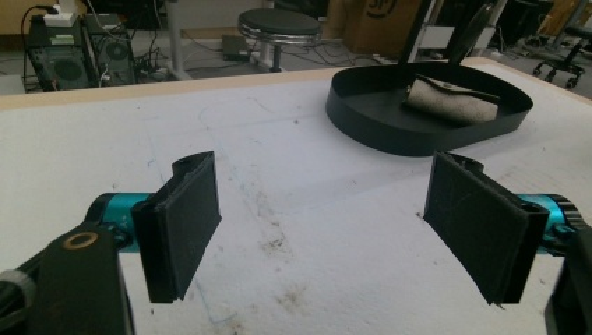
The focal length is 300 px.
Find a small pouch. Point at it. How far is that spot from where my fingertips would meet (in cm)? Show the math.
Where the fingertips would meet: at (322, 187), depth ≈ 11.4 cm
Small pouch: at (461, 105), depth ≈ 36.1 cm
Ahead = object depth − fingertip depth = 36.1 − 11.4 = 24.7 cm
Right of the fingertips ≈ 18.8 cm
Down from the fingertips ≈ -8.2 cm
Distance = √(ahead² + right² + down²) = √(24.7² + 18.8² + (-8.2)²) = 32.1 cm
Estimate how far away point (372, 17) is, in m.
2.39
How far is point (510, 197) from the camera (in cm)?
7.4
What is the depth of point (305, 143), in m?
0.30
